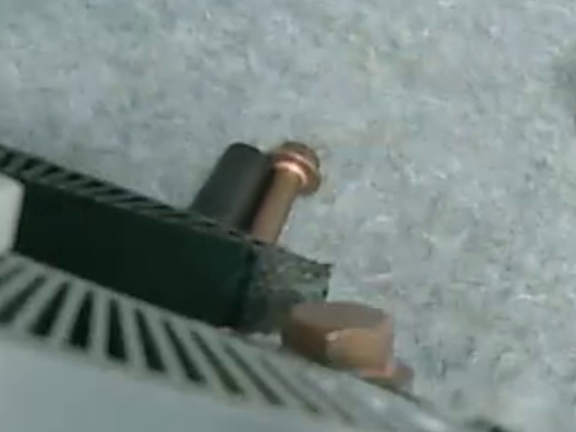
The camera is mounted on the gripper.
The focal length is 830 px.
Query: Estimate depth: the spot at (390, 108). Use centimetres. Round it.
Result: 32 cm
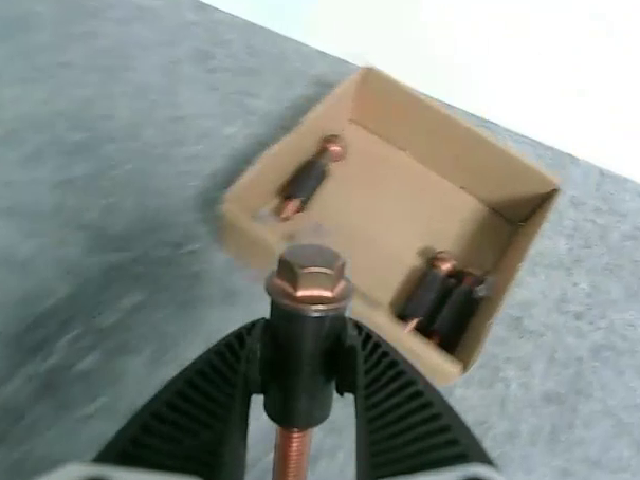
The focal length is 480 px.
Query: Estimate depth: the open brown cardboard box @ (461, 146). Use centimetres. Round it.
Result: 32 cm
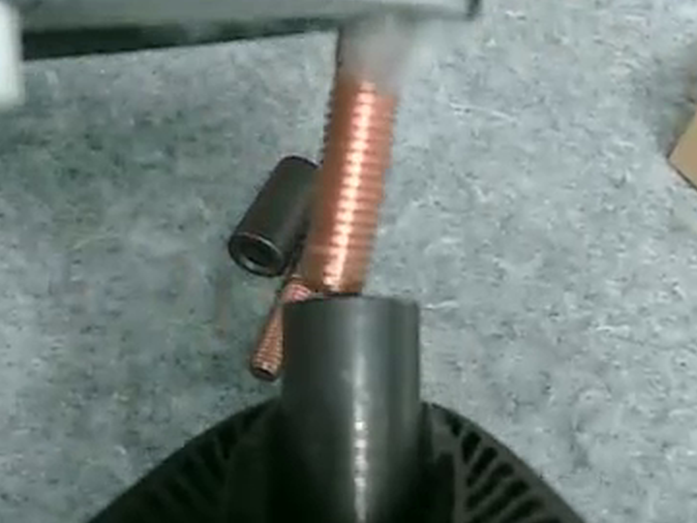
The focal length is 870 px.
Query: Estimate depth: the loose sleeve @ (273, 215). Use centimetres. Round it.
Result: 24 cm
